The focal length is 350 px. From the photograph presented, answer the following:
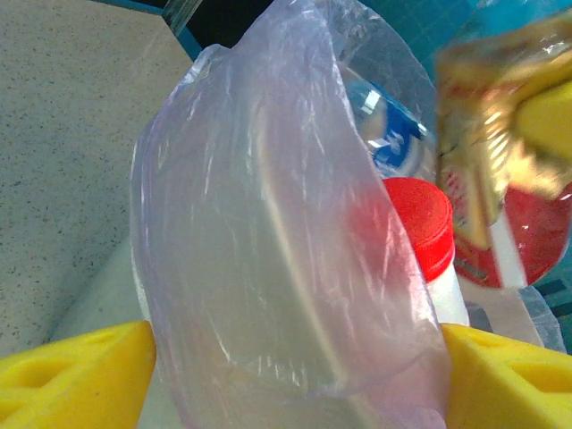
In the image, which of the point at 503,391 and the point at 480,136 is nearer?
the point at 503,391

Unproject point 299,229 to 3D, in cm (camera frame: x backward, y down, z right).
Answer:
(-7.8, 0.3, 0.3)

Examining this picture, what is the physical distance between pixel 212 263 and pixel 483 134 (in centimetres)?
14.3

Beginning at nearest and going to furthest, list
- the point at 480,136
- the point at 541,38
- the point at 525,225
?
the point at 541,38 → the point at 480,136 → the point at 525,225

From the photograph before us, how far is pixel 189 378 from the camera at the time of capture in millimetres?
84

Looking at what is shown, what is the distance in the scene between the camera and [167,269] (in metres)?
0.09

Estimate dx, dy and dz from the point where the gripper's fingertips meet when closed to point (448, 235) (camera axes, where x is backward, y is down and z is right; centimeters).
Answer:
(-0.5, -2.8, 4.4)

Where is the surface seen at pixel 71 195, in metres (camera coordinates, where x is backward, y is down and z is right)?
(-0.369, -0.020, -0.229)

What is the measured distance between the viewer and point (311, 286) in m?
0.07

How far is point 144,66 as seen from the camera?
1.831ft

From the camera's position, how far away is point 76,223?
0.36 meters

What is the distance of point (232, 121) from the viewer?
8.9cm

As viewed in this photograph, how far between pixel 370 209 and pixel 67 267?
1.128 ft

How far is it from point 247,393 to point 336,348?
2.3 centimetres

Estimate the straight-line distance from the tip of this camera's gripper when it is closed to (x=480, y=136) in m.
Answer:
0.13

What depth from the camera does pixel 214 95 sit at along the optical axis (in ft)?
0.32

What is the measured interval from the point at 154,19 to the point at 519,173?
0.69m

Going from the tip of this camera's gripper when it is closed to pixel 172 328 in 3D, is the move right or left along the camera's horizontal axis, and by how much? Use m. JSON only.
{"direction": "left", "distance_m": 0.029}

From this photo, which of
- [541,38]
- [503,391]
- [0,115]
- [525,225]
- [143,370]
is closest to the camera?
[503,391]

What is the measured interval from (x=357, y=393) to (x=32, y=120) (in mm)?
447

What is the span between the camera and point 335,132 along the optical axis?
85 millimetres

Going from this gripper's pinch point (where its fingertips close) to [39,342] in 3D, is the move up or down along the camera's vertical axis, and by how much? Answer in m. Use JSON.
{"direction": "down", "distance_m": 0.073}

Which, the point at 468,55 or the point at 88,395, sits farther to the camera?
the point at 468,55

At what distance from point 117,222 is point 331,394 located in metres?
0.38

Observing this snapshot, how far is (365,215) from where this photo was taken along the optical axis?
3.16 inches

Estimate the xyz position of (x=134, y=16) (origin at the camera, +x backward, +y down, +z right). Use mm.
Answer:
(-606, -347, -267)

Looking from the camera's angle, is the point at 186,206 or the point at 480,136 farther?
the point at 480,136
